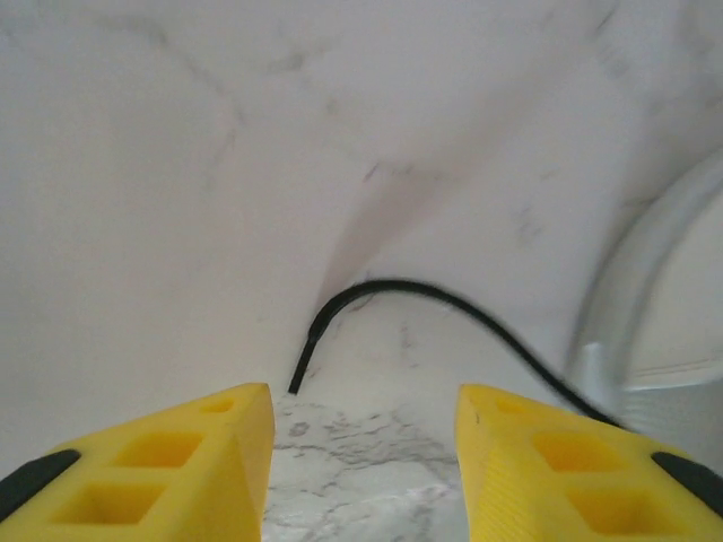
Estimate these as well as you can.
**What's the camera depth reading for pixel x=552, y=298? Use a full sentence.**
Pixel x=552, y=298 is at a depth of 0.147 metres.

**Work out how far pixel x=722, y=254 is from pixel x=262, y=203. Use a full sentence.**
The real-world distance between pixel x=722, y=254 and pixel x=262, y=203 is approximately 0.125 metres.

**camera to pixel x=262, y=203 distance pls
Use a full sentence.**
Pixel x=262, y=203 lies at roughly 0.128 metres from the camera.

**Give me the range from the camera to pixel x=722, y=254. Use a full sentence.**
Pixel x=722, y=254 sits 0.115 metres from the camera.

**Depth reading at pixel x=390, y=104? Use a full sentence.**
From the lens, pixel x=390, y=104 is about 0.136 metres away.

**What's the camera depth reading for pixel x=667, y=191? Use a full sentence.**
Measured from the camera, pixel x=667, y=191 is 0.156 metres away.

**Depth of pixel x=690, y=293 from the viewer? Use a full sentence.**
The picture puts pixel x=690, y=293 at a depth of 0.116 metres.

**i need the depth for pixel x=534, y=350
Use a full sentence.**
Pixel x=534, y=350 has a depth from the camera of 0.146 metres.

